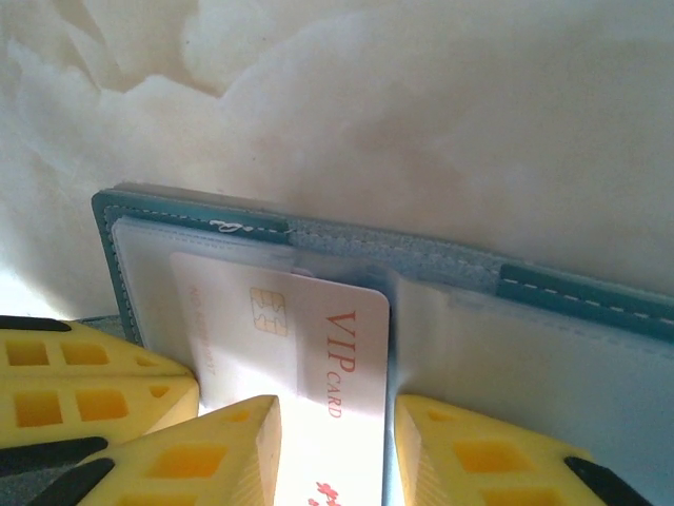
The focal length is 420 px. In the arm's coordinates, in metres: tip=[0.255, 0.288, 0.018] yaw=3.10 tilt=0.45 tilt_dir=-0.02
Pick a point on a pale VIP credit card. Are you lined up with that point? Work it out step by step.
Pale VIP credit card: pixel (295, 316)
Spot straight below the gripper: (344, 405)
Offset right in the image ≈ -0.012 m
Offset up in the image ≈ 0.021 m
Image right, in the arm's axes = (cos(yaw), sin(yaw)) = (cos(3.10), sin(3.10)) = (-0.999, 0.042)
Image up, in the arm's axes = (-sin(yaw), cos(yaw)) = (-0.042, -0.999)
Move = offset right · image right + offset up · image up = -0.012 · (-0.999, 0.042) + 0.021 · (-0.042, -0.999) = (0.011, -0.021) m
Goal = tip + move = (0.255, 0.288) + (0.011, -0.021) = (0.266, 0.267) m
Distance to move = √(0.011² + (-0.021)²) = 0.024 m
Lined up (within 0.02 m)? 0.024 ≥ 0.02, so no
